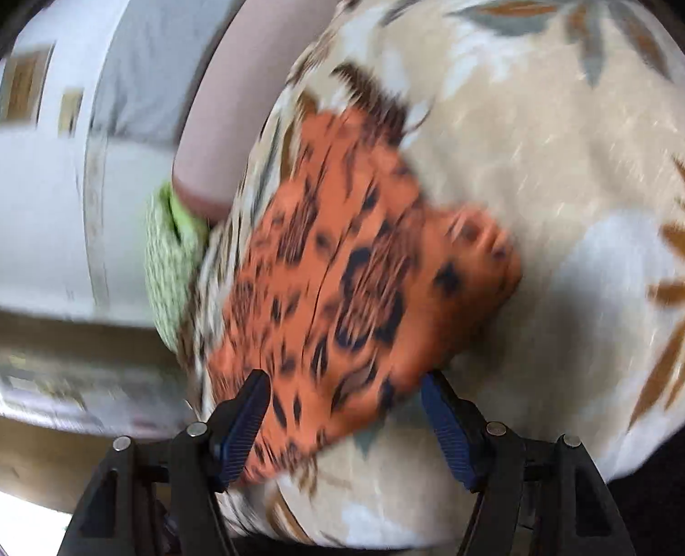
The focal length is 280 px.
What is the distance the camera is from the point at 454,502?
0.315ft

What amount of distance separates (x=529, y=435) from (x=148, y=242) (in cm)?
103.0

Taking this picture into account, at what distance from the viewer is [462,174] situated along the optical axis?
11.7cm

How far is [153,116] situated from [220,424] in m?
0.911

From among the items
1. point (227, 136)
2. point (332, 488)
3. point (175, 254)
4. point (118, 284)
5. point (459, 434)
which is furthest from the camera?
point (118, 284)

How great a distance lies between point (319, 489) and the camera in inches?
7.31

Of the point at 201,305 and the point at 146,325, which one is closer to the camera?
the point at 201,305

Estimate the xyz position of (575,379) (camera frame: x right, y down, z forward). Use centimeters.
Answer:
(8.2, 3.4, 6.8)

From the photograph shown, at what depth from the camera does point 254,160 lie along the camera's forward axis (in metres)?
0.503

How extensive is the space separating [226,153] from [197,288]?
0.399 metres

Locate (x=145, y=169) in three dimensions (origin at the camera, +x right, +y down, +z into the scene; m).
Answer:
(-0.737, -0.426, 0.805)

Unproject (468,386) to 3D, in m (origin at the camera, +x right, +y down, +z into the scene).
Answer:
(0.055, 0.047, 0.107)

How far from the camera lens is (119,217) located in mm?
879

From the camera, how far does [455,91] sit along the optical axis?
121 millimetres

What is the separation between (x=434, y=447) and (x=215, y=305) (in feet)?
1.825

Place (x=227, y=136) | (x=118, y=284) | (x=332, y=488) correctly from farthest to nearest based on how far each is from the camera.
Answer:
(x=118, y=284)
(x=227, y=136)
(x=332, y=488)

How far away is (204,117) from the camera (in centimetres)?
55.8

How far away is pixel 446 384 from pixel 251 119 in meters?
0.671

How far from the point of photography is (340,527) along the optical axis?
0.156 meters

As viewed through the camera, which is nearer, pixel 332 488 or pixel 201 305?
pixel 332 488

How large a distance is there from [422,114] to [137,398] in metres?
1.498

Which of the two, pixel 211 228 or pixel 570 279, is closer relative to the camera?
pixel 570 279

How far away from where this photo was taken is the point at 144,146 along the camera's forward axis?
0.743 meters
